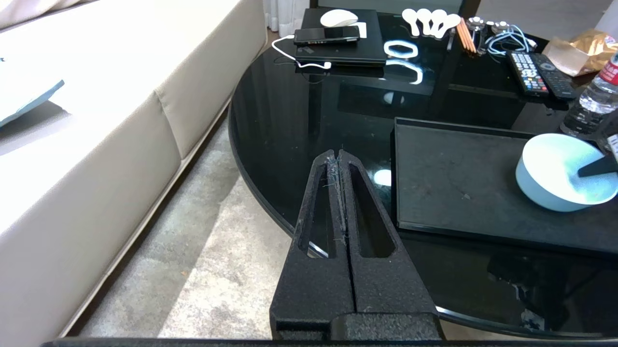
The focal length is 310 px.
[request] I want to know how far the dish at pixel (554,181) is from the camera. Measure in cm.
[reply] Its depth is about 47.1 centimetres.
[request] how much further is the point at (221,153) than the point at (332,19) from the cam
Measure in cm.
[reply] Something like 30.8 centimetres.
[request] Find the depth of the point at (457,66). Measure in cm.
[reply] Estimated at 78.8 centimetres.
[request] The point at (314,149) — depth? Measure in cm.
[reply] 55.6 centimetres.
[request] How far is the point at (194,86) from where the picture was taken? Measure in cm.
[reply] The camera is 93.5 centimetres from the point at (194,86).
[request] The point at (65,126) is how far from the camera? Measure in cm.
[reply] I'd estimate 62.1 centimetres.
[request] How far does the point at (162,310) lie from the point of view of this shot? Measure in cm.
[reply] Looks like 79.6 centimetres.
